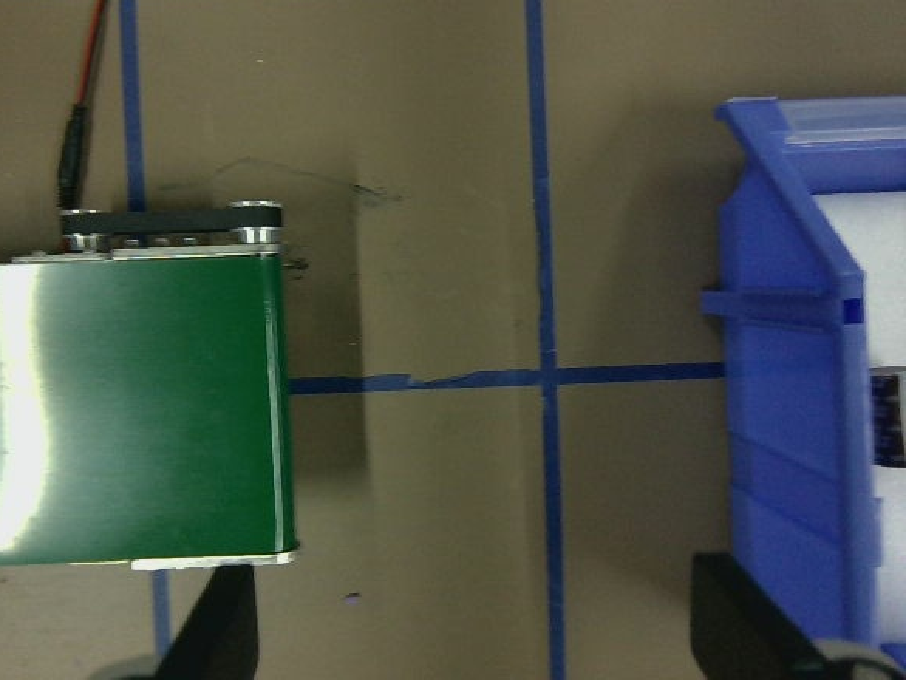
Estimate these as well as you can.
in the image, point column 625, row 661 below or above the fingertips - Below.
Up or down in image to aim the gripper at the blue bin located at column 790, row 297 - Up.
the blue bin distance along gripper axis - 18.4 cm.
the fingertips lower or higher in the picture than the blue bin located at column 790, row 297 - Lower.
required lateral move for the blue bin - Right.
